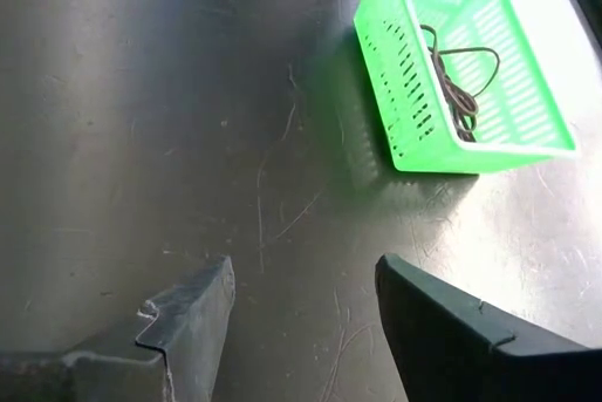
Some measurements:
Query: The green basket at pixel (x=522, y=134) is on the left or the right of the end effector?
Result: right
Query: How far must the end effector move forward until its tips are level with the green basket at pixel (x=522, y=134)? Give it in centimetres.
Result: 17
